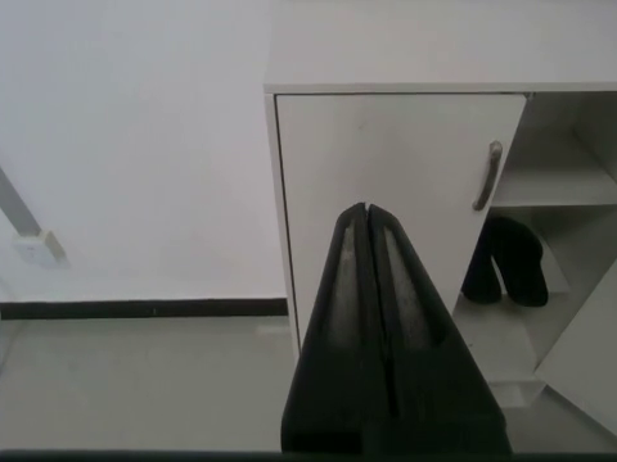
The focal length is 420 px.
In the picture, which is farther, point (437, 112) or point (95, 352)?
point (95, 352)

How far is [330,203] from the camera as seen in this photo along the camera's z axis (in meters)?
0.47

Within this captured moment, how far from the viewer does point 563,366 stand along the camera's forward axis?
73.6 cm

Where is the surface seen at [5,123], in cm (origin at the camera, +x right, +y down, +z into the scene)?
(-49.8, -17.7, 72.3)

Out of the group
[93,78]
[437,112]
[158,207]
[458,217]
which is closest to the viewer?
[437,112]

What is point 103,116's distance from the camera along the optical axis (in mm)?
709

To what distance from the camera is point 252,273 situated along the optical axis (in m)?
0.97

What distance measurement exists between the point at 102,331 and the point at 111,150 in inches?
20.37

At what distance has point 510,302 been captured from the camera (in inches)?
35.98

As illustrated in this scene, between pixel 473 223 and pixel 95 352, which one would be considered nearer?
pixel 473 223

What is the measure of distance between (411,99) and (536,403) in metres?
0.83

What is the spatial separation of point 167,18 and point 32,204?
1.561ft

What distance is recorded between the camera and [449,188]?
453mm

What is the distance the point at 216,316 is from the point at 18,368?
0.46 metres

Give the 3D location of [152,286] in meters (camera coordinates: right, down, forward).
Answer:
(-0.366, 0.132, 1.009)

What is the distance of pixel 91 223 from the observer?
0.87m

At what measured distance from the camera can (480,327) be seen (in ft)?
2.90

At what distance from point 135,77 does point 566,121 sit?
2.317 feet

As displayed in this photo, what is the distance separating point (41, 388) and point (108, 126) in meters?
0.64

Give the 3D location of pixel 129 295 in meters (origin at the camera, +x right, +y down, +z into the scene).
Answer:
(-0.429, 0.156, 1.033)

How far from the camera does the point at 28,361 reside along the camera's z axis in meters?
1.02

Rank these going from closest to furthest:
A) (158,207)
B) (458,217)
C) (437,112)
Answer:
(437,112) < (458,217) < (158,207)

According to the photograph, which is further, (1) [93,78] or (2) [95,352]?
(2) [95,352]
